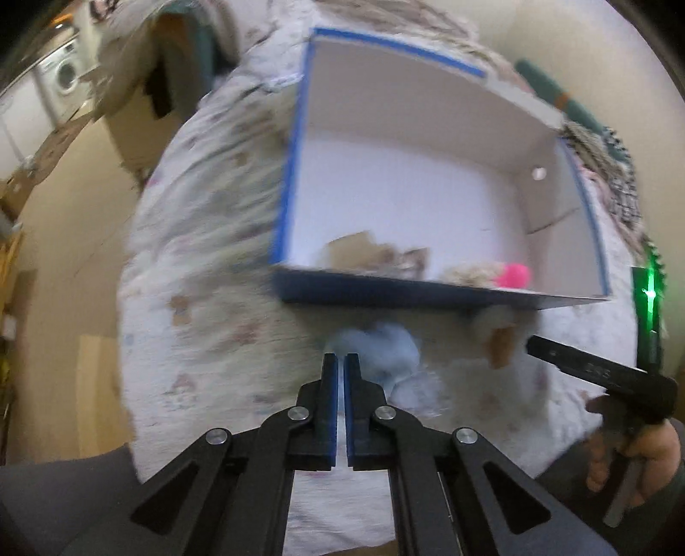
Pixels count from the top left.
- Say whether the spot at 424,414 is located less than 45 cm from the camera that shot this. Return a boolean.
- True
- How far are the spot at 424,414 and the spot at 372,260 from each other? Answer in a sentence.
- Between the spot at 424,414 and the spot at 372,260, the distance is 14.9 cm.
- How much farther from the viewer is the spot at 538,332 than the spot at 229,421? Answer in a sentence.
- From the camera, the spot at 538,332 is more distant than the spot at 229,421 by 9.2 cm.
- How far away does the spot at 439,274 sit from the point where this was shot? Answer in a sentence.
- Looking through the camera, the spot at 439,274 is about 26.1 cm away.
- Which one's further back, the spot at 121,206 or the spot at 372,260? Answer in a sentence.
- Of the spot at 121,206 and the spot at 372,260, the more remote from the camera is the spot at 121,206.
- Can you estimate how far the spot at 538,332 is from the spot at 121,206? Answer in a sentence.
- The Euclidean distance from the spot at 121,206 to the spot at 538,332 measures 127.9 cm.
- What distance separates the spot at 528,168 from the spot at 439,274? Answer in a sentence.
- The spot at 439,274 lies at a distance from the spot at 528,168 of about 24.9 cm.
